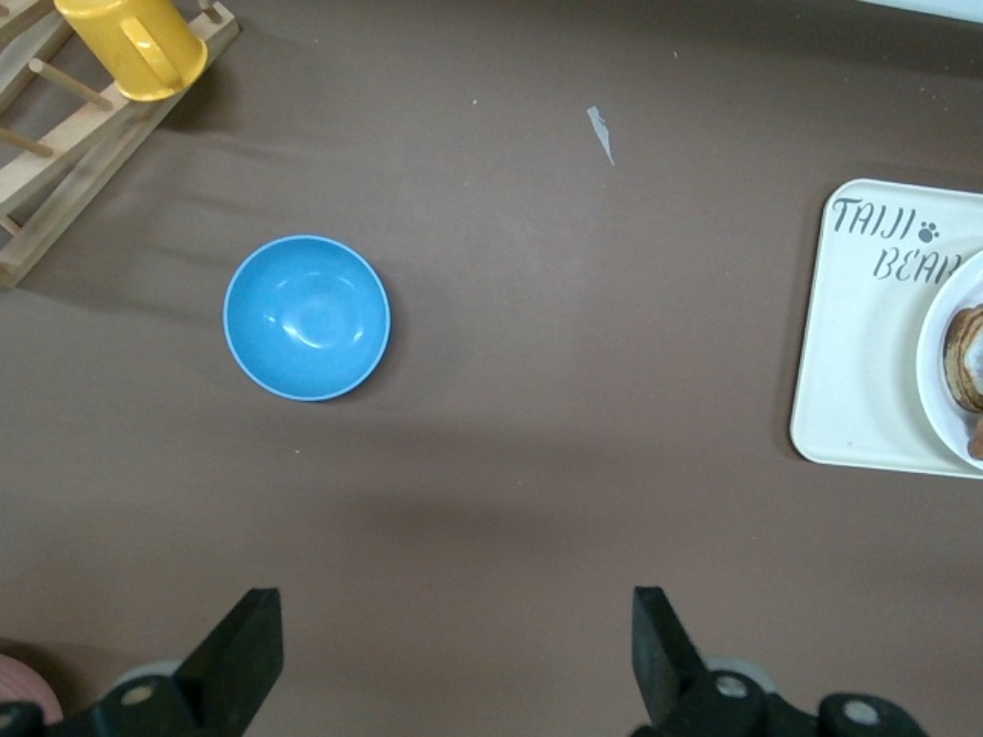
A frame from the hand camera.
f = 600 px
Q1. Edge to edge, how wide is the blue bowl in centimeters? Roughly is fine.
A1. 13 cm.

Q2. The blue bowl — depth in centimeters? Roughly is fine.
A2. 51 cm.

